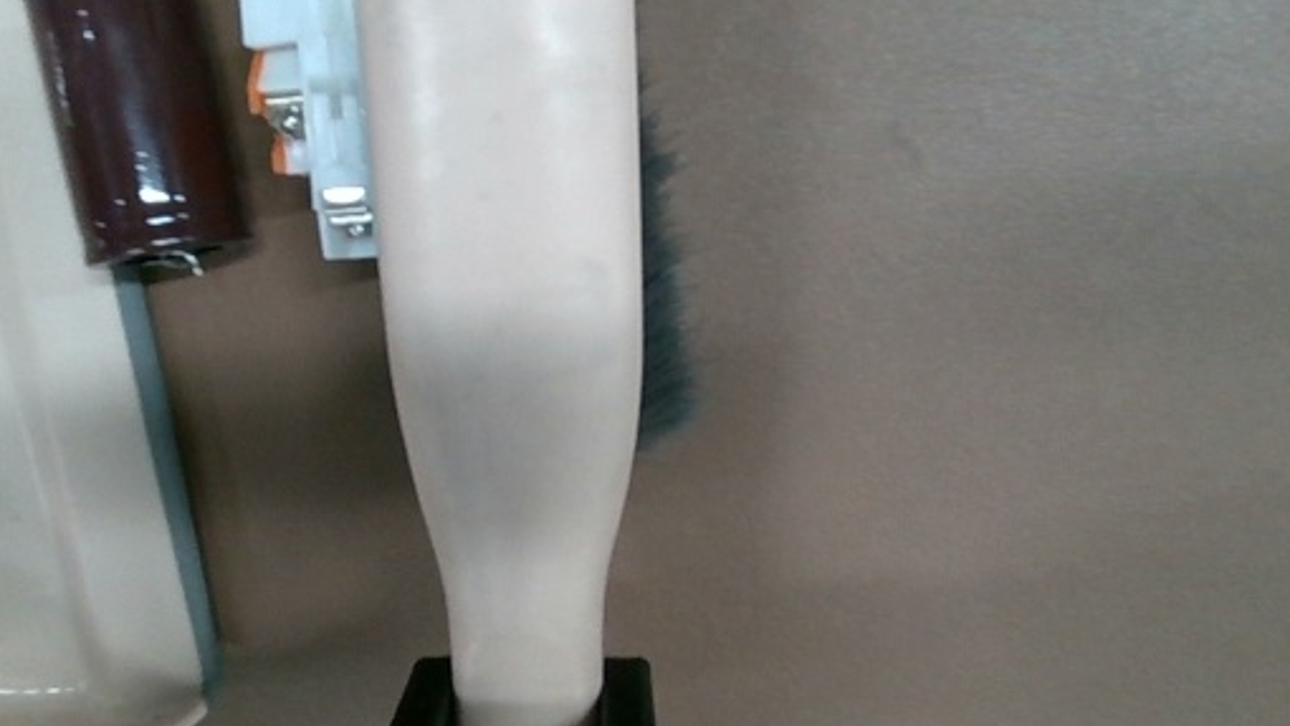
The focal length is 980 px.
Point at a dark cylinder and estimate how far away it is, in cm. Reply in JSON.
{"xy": [140, 110], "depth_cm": 17.2}
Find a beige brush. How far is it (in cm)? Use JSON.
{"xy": [504, 249], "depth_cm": 12.8}
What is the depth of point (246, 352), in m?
0.200
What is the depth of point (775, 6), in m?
0.179
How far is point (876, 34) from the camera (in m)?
0.177
